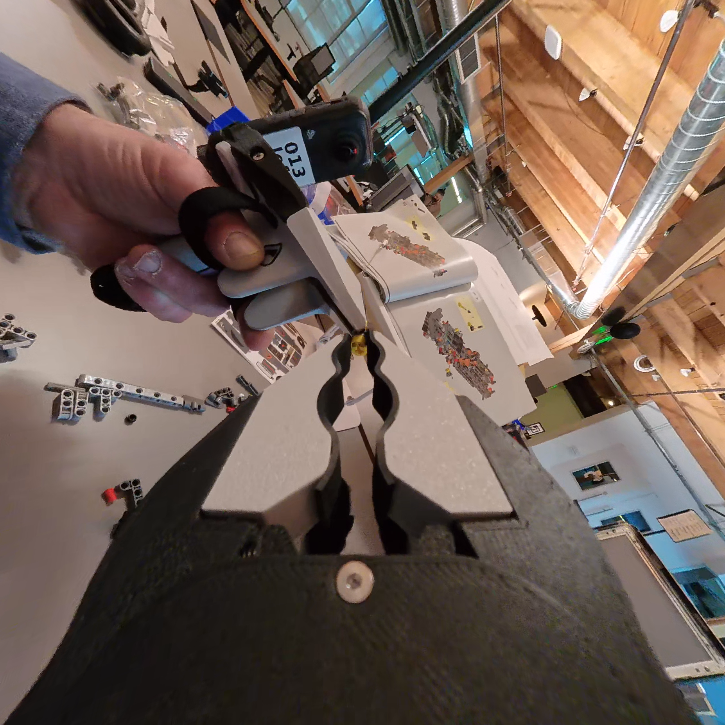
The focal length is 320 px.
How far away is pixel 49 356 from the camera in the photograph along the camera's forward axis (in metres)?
0.249

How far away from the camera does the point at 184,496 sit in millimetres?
65

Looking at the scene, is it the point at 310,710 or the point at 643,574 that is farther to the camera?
the point at 643,574

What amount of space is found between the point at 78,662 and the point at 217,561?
20 mm

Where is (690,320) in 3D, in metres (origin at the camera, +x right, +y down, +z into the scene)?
(4.532, -0.584, 4.432)

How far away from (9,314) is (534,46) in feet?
21.434

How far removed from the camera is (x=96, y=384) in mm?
260

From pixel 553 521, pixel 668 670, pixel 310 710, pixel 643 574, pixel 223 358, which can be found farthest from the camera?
pixel 643 574

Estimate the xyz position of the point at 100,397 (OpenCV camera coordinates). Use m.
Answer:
(-0.219, 0.029, 0.259)

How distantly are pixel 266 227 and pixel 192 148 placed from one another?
53.7 centimetres

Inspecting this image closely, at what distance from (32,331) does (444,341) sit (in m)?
0.478

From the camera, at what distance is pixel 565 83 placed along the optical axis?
418.3 cm

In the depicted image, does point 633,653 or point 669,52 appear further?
point 669,52

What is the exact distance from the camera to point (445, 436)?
0.081m

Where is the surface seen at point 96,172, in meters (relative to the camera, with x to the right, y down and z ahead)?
(-0.130, -0.093, 0.153)

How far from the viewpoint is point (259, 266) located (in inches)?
6.23

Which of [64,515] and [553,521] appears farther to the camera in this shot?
[64,515]

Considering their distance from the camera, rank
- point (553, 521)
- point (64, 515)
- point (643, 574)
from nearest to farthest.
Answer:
point (553, 521)
point (64, 515)
point (643, 574)

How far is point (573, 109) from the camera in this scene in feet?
13.813

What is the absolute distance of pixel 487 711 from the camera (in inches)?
1.50

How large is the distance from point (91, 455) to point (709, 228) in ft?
11.938

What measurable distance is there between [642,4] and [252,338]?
469.8cm

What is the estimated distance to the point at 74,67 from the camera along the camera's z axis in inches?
17.03
